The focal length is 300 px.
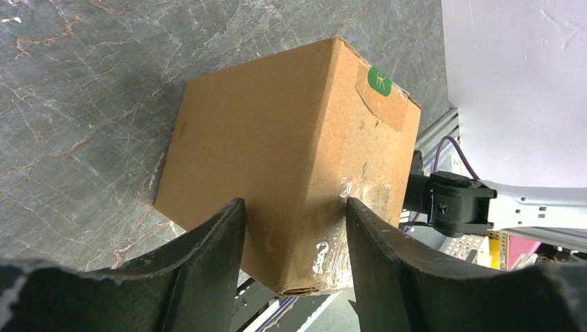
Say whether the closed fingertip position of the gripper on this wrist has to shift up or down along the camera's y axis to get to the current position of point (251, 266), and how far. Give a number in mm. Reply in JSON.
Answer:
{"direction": "down", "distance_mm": 29}

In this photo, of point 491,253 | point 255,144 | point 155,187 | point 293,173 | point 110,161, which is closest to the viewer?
point 293,173

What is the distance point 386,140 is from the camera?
163mm

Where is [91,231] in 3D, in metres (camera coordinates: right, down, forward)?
(-0.161, 0.050, 0.231)

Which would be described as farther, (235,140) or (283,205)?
(235,140)

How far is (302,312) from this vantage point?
40.7 cm

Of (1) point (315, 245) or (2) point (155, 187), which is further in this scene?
(2) point (155, 187)

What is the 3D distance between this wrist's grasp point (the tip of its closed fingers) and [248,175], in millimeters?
29

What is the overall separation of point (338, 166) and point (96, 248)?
0.213 m

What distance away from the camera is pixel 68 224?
0.725ft

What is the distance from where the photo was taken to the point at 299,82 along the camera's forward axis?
0.462 feet

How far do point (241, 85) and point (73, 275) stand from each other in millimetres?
158

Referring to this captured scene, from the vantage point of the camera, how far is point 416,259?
2.95 inches

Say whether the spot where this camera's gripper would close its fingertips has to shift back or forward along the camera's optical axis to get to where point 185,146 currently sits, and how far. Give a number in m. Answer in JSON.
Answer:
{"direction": "forward", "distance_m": 0.081}

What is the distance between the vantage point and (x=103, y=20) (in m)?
0.220

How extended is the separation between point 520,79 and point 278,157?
644mm

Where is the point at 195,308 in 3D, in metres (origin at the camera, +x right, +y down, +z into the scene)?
(-0.025, 0.035, 0.074)

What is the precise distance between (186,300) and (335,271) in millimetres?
92

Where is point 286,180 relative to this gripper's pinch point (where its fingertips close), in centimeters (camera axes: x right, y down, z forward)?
(-0.3, -1.2, -1.4)

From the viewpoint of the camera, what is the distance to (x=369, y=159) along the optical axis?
0.508 ft

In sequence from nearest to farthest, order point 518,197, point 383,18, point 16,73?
point 16,73
point 518,197
point 383,18

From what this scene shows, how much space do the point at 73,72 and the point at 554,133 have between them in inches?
30.09

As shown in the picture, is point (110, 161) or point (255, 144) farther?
point (110, 161)

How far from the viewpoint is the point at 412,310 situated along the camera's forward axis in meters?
0.063

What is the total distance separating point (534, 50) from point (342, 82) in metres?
0.607

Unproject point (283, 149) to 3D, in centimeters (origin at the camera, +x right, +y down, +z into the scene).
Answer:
(-0.7, -0.8, 14.0)

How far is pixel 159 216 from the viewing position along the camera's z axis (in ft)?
0.871
